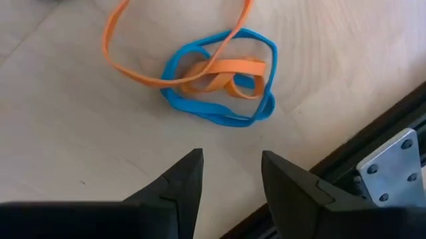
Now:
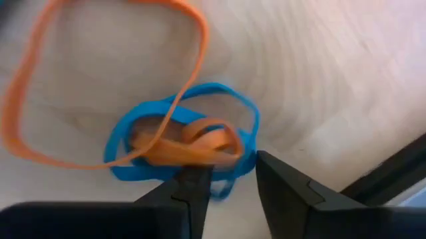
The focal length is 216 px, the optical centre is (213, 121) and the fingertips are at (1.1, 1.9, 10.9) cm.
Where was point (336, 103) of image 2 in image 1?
[328, 74]
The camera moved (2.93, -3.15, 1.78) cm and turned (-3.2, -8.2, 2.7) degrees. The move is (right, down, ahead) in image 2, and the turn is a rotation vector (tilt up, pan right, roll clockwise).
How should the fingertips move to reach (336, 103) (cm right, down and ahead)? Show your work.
In image 1: (328, 74)
Lens distortion: small
Without the rotation = (328, 74) rotated by (3.2, 8.2, -2.7) degrees = (371, 49)
Shift in y = 49 − 103 = -54 px
Pixels from centre = 49 − 121 = -72 px
Depth = (focal length × move down − pixels from centre × move ahead) ÷ shift = (216 × (-3.15) − (-72) × 1.78) ÷ (-54) = (-680.4 − (-128.16)) ÷ (-54) = -552.24 ÷ (-54) = 10.2 cm
Right of the camera = (x − centre x) × depth ÷ focal length = (336 − 213) × 10.2 ÷ 216 = 5.8 cm
Down from the camera = (y − centre y) × depth ÷ focal length = (103 − 121) × 10.2 ÷ 216 = -0.8 cm
From the fingertips = (right, down, depth) − fingertips = (5.8, -0.8, 10.2) − (1.1, 1.9, 10.9) = (4.7, -2.7, -0.7) cm
If I closed now, would that point be between the fingertips? no
